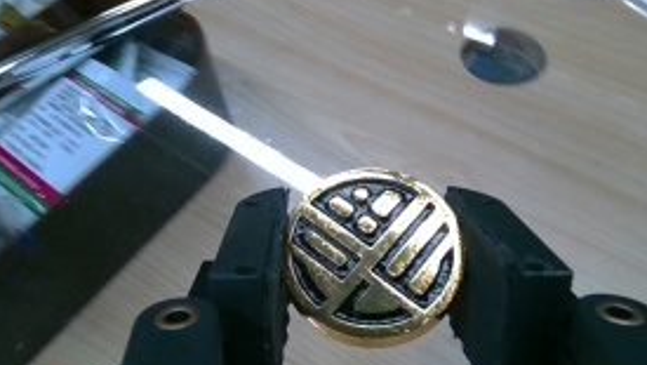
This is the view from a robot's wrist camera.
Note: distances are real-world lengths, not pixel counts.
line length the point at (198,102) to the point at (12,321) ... 5 inches
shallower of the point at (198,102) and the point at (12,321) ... the point at (12,321)
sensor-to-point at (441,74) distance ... 12 inches
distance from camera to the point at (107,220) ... 9 inches
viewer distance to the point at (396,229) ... 3 inches
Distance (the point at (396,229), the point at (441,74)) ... 9 inches
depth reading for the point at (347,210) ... 4 inches
